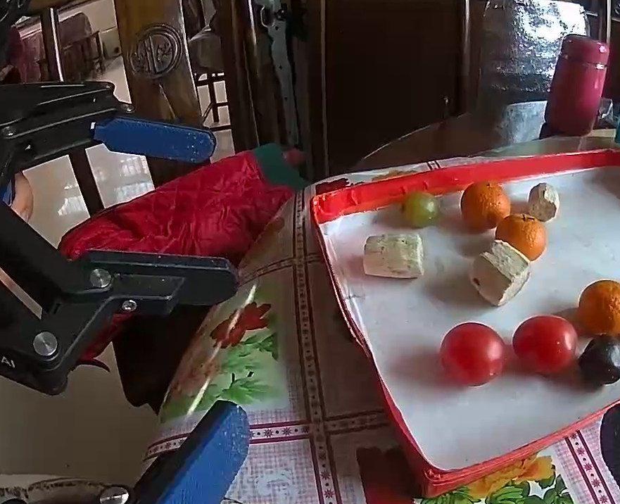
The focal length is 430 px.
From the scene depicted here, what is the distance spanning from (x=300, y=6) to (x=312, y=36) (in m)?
0.101

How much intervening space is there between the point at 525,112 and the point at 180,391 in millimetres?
560

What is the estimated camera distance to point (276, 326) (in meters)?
0.250

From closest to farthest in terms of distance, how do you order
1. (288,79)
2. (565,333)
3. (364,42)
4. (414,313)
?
(565,333) < (414,313) < (364,42) < (288,79)

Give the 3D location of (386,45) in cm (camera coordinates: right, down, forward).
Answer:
(18.4, -58.5, 111.4)

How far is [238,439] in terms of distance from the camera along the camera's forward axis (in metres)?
0.108

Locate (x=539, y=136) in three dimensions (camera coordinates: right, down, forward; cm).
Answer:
(28.4, -15.4, 48.3)

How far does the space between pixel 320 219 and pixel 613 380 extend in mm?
209

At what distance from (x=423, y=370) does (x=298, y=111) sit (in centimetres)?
120.5

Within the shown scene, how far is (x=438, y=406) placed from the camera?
0.196 metres

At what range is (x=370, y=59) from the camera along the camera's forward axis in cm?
115.3

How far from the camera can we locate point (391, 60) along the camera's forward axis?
3.736ft

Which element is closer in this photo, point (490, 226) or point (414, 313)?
point (414, 313)

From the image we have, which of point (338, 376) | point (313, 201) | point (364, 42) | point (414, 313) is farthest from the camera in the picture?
point (364, 42)

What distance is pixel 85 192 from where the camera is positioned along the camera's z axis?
2.464 feet

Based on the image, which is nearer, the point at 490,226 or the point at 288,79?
the point at 490,226

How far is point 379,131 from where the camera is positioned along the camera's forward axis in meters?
1.305

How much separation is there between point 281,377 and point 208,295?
0.312 feet

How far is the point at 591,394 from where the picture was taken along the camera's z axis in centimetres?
18.3

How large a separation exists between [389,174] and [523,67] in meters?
0.514

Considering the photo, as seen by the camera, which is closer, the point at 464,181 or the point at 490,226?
the point at 490,226

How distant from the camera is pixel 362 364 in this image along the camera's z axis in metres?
0.223

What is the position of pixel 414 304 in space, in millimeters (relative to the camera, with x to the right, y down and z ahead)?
(61, 31, 248)
